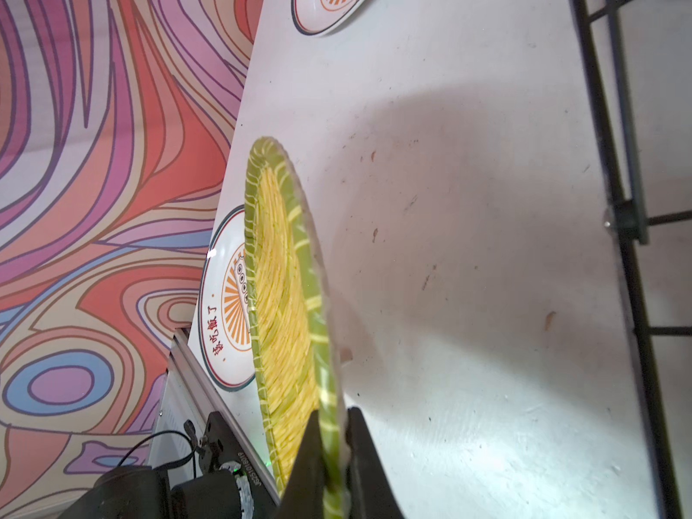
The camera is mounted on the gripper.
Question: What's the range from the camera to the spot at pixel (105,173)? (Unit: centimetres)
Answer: around 40.5 centimetres

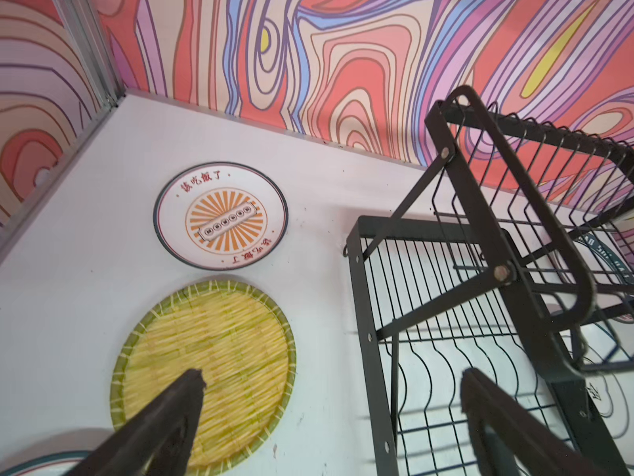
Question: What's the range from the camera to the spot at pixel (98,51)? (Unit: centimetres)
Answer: around 45.5 centimetres

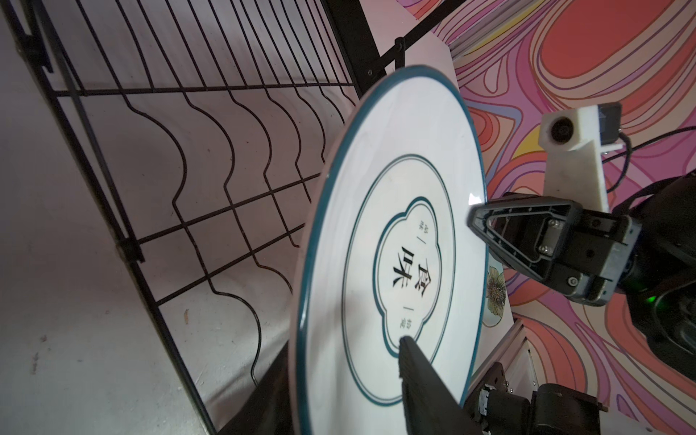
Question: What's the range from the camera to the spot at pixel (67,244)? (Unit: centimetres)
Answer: around 14.5 centimetres

